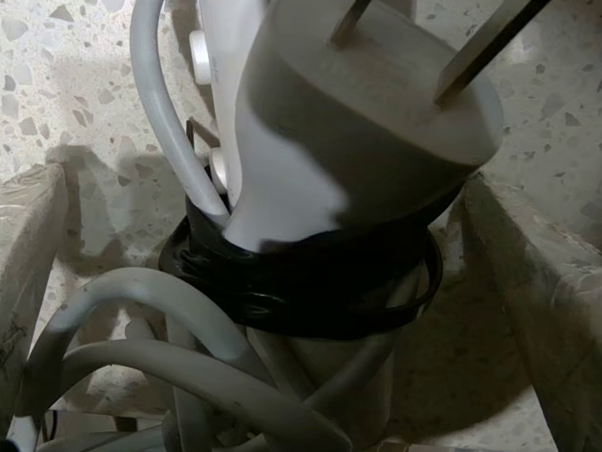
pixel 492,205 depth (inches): 4.7
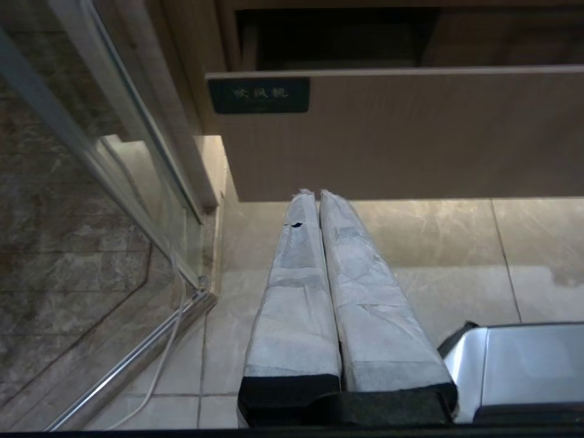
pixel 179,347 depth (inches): 27.3
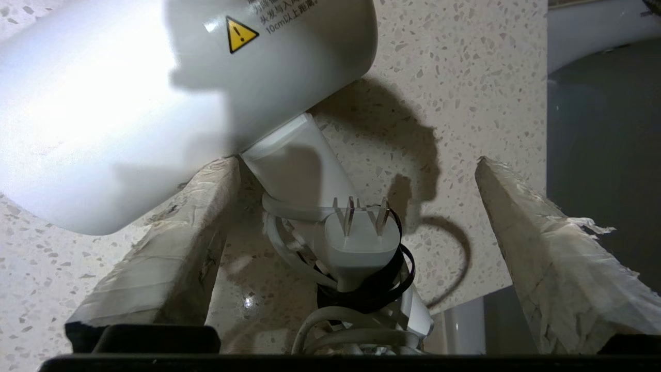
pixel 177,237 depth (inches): 3.3
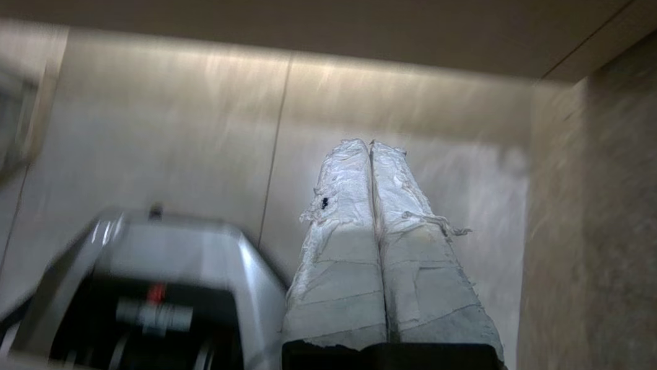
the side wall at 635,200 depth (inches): 19.8
